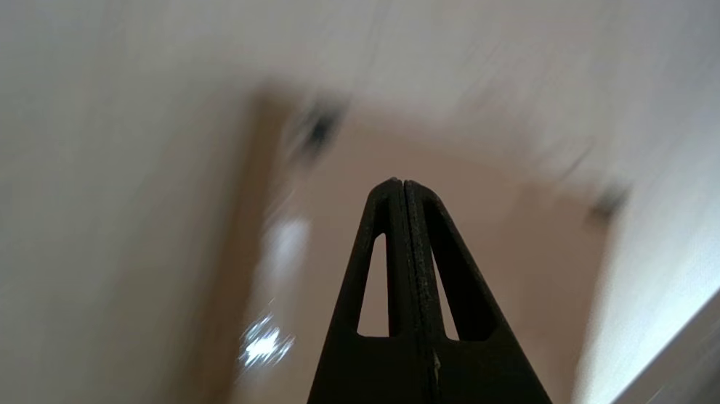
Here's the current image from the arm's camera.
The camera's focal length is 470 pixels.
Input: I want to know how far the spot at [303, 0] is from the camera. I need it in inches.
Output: It's about 17 in away.
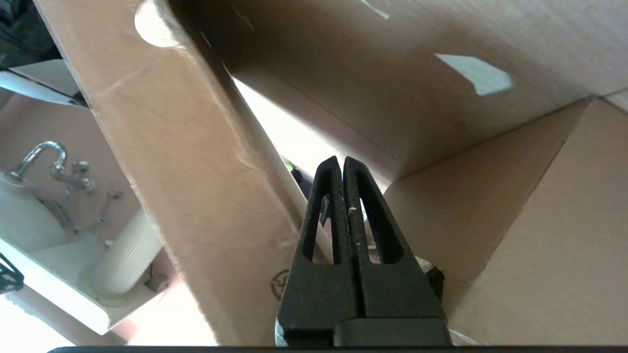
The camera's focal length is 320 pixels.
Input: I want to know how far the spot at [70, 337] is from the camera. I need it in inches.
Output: It's about 51 in away.
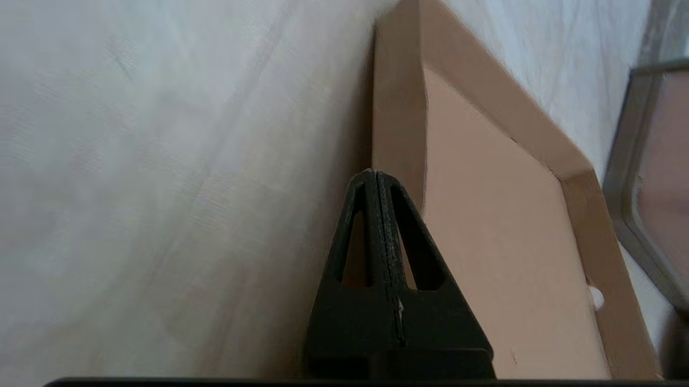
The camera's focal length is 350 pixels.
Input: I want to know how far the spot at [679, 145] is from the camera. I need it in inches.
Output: It's about 19 in away.
